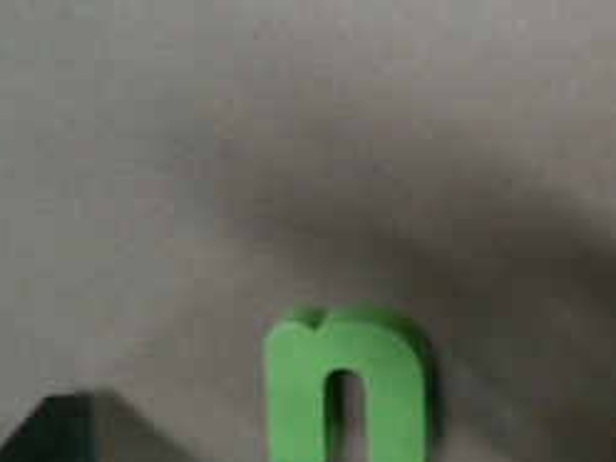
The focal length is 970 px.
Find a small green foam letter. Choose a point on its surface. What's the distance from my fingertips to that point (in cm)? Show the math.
Where the fingertips would meet: at (359, 454), depth ≈ 16.4 cm
Small green foam letter: at (371, 341), depth ≈ 13.6 cm
Ahead = object depth − fingertip depth = 13.6 − 16.4 = -2.8 cm
Right of the fingertips ≈ 0.3 cm
Down from the fingertips ≈ -2.7 cm
Total distance = √(ahead² + right² + down²) = √((-2.8)² + 0.3² + (-2.7)²) = 3.9 cm
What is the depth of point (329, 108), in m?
0.14
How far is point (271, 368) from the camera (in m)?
0.14
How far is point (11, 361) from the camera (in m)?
0.15
